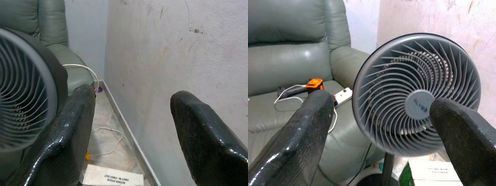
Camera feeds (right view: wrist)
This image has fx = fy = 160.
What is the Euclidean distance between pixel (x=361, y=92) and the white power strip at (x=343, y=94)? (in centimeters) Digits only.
44.4

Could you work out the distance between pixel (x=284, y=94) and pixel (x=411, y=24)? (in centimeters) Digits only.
85.1

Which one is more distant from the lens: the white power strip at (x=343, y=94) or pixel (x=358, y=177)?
pixel (x=358, y=177)

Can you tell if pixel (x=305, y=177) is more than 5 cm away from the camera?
yep

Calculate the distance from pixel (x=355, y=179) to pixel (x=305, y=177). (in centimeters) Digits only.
89.9

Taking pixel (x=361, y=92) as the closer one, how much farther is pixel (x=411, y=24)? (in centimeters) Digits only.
72.3

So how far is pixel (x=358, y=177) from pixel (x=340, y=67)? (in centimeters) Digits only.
61.5

